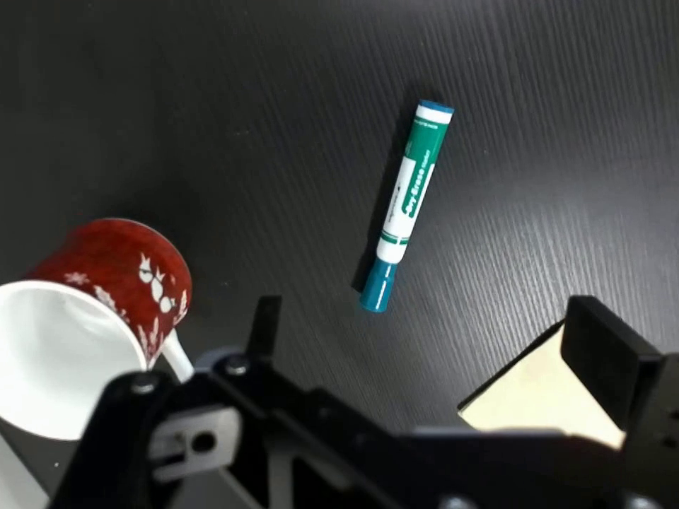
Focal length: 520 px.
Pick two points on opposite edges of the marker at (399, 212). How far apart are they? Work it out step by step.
Real size: about 12.8 cm
Edge pixels: (366, 309), (437, 103)
Size in pixels = sqrt((437 - 366)^2 + (309 - 103)^2) = 218 px
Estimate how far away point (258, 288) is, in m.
0.336
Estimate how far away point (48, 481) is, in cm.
41.0
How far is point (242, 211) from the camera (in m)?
0.316
